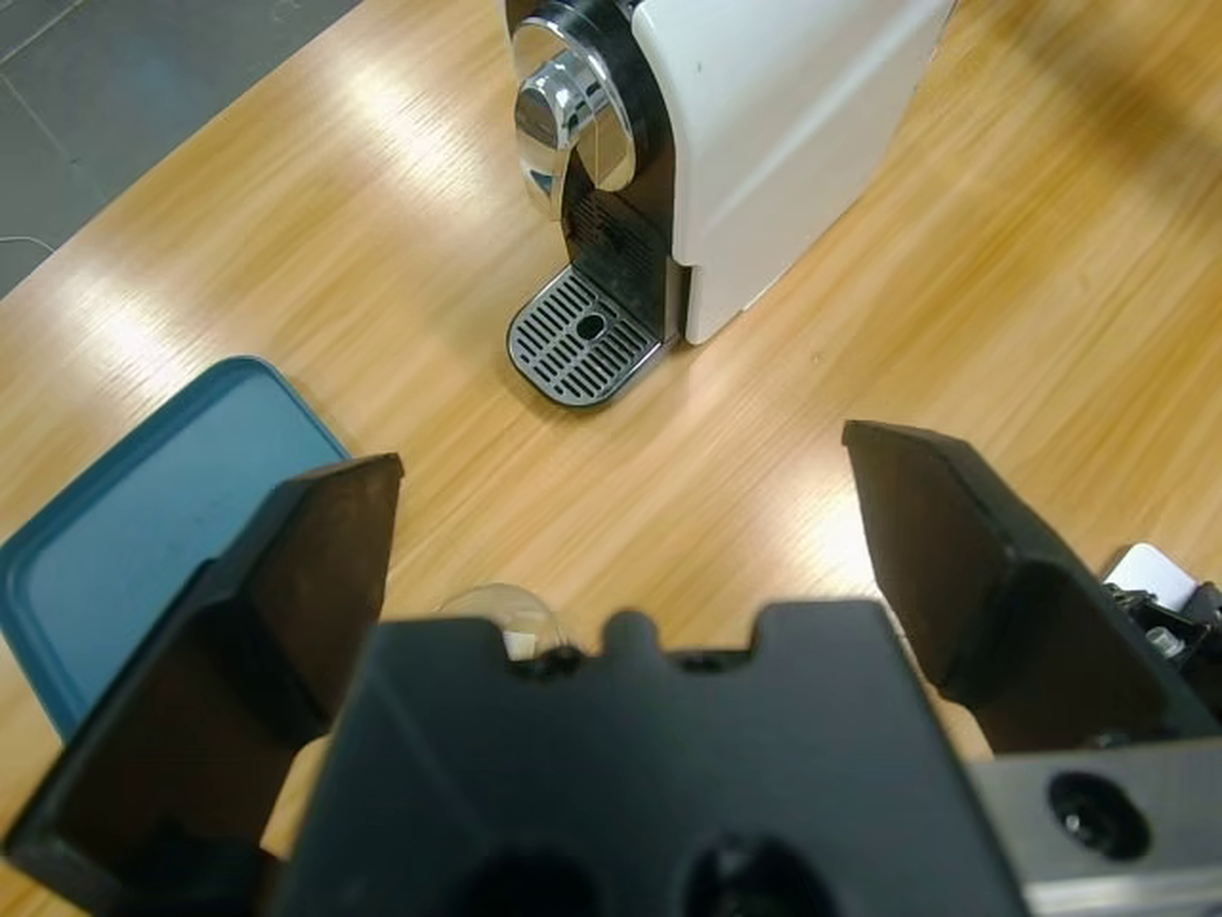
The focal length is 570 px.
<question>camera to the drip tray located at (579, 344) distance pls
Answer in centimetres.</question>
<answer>Its depth is about 35.6 centimetres.</answer>
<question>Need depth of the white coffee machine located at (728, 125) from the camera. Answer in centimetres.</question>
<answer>Depth: 21.1 centimetres.</answer>
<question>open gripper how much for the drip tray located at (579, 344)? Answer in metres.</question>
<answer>Approximately 0.083 metres.</answer>
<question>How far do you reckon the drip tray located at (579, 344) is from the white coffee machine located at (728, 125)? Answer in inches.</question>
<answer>Around 6.5 inches, point to point.</answer>
